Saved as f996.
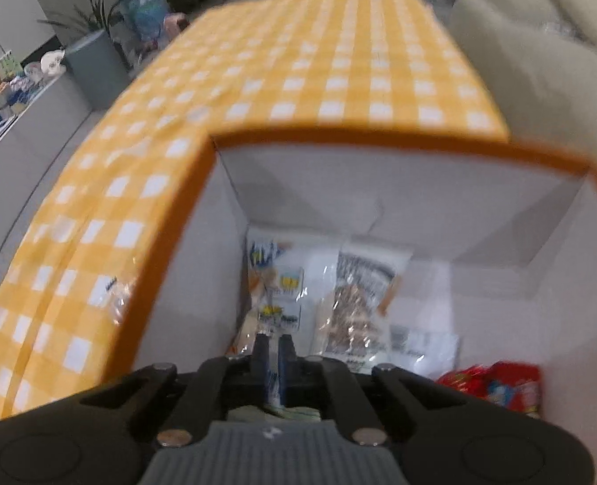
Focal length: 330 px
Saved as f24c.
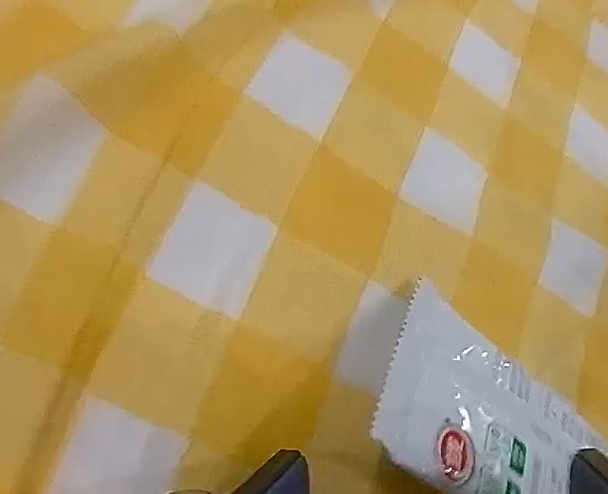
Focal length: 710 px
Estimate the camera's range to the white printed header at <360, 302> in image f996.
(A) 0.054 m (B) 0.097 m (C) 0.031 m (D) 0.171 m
(D)
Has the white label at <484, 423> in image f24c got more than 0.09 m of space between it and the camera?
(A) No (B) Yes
(B)
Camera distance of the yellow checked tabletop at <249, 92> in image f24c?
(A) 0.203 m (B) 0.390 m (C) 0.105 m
(A)
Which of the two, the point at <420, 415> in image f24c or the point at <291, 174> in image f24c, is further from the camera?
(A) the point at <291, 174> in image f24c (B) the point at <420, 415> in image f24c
(A)
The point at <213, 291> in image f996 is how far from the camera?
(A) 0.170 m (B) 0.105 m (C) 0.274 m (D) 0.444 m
(A)
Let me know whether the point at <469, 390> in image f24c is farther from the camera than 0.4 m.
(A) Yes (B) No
(B)
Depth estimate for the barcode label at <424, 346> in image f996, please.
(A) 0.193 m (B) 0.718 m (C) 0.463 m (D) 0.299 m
(A)
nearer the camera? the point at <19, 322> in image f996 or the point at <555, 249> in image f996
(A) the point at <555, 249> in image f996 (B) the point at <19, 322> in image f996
(A)
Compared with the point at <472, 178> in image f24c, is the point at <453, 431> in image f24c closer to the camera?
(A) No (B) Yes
(B)
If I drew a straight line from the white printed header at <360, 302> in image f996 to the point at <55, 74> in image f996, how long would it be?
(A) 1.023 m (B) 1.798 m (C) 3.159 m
(B)
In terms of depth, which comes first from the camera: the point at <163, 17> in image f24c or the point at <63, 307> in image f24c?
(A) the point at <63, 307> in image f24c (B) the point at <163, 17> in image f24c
(A)
